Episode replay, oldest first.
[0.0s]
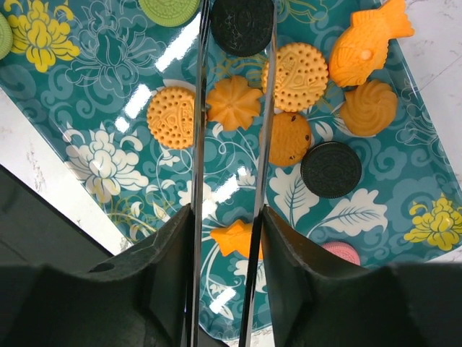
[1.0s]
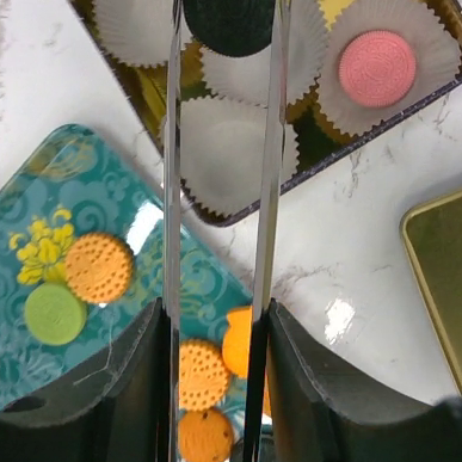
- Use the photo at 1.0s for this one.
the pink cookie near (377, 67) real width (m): 0.044
